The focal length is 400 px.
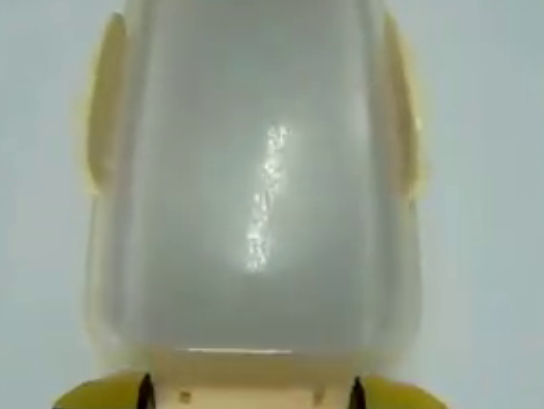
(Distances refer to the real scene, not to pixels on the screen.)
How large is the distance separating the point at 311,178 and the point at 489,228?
7.3 cm

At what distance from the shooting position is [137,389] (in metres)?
0.093

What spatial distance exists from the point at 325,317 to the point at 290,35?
0.341 ft

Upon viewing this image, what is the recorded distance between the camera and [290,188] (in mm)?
131

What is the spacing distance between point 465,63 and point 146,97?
13.3cm

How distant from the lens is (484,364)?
0.126m

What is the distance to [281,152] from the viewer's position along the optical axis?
0.134m

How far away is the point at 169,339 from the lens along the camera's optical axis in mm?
118

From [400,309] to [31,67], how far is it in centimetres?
17.4

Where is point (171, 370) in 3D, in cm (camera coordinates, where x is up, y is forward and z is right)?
(-5.0, 11.1, -3.0)

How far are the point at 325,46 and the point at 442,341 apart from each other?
0.384 ft

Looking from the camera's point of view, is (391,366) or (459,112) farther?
(459,112)

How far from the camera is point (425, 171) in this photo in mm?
140

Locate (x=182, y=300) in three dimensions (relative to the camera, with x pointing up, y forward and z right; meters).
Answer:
(-0.030, 0.122, -0.028)

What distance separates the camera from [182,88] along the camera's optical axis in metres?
0.138

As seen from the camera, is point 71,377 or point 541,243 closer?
point 71,377

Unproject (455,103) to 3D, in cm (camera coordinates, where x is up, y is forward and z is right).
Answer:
(4.1, 14.8, 7.5)

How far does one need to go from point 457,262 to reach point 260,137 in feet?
0.274

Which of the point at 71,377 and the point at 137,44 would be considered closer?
the point at 71,377

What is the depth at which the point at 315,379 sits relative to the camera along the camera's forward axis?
111 mm

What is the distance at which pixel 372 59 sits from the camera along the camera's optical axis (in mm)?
146
